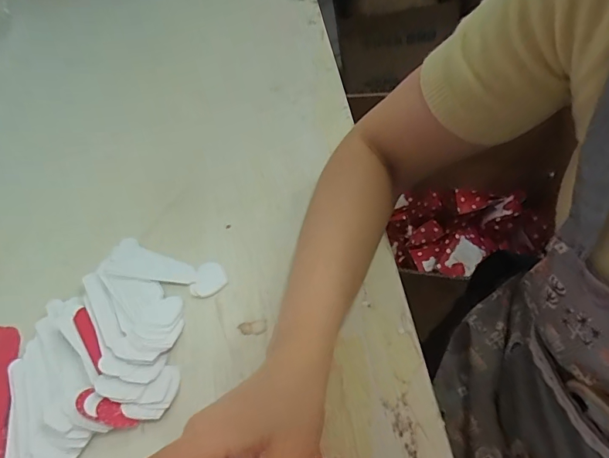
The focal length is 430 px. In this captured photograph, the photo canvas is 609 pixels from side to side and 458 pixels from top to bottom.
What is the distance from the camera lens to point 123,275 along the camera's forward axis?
0.422m

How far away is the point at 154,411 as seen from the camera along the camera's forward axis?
0.337 metres

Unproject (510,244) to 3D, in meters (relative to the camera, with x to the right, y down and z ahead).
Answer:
(0.509, 0.039, 1.071)

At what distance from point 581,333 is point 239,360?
25.0cm

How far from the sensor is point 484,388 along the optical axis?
0.402 m

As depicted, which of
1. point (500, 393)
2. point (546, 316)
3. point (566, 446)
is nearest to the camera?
point (546, 316)

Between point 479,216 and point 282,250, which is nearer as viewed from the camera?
point 282,250

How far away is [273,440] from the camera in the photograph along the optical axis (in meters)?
0.227

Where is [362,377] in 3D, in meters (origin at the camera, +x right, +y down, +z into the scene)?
(0.044, 0.113, 0.330)

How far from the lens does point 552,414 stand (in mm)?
367

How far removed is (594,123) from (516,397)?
10.34 inches

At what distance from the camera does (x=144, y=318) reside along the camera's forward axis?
1.271 ft

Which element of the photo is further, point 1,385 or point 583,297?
point 1,385

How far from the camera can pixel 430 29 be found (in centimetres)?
143.5

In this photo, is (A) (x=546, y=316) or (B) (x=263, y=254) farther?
(B) (x=263, y=254)

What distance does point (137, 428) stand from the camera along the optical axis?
33.3 centimetres

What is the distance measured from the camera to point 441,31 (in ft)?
4.766

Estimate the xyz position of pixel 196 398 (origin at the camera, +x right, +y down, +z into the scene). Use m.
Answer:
(-0.085, 0.134, 0.341)

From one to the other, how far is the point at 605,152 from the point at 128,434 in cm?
37.1

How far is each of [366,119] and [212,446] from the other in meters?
0.279

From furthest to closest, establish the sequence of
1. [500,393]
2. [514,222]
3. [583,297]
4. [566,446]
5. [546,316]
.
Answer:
[514,222] > [500,393] > [566,446] > [546,316] > [583,297]

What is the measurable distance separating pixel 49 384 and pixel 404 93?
1.247 ft

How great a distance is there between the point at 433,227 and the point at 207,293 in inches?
33.37
